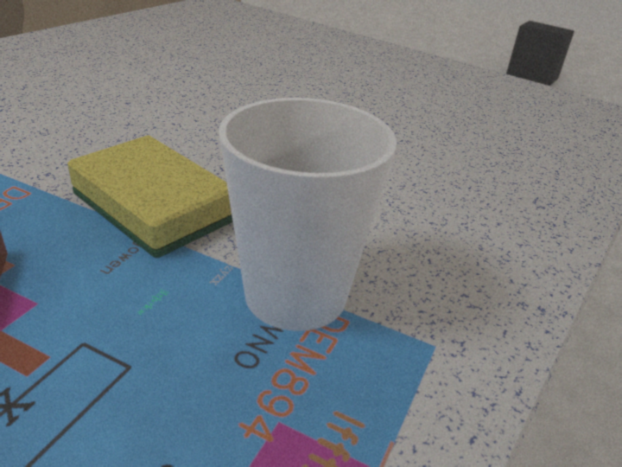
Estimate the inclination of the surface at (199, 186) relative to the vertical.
Roughly 90 degrees

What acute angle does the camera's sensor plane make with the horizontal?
Roughly 54 degrees

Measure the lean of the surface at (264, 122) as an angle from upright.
Roughly 7 degrees

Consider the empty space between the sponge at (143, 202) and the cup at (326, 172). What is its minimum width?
Roughly 4.5 cm

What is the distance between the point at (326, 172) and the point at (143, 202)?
Roughly 11.3 cm

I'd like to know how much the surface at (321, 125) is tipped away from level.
Roughly 83 degrees

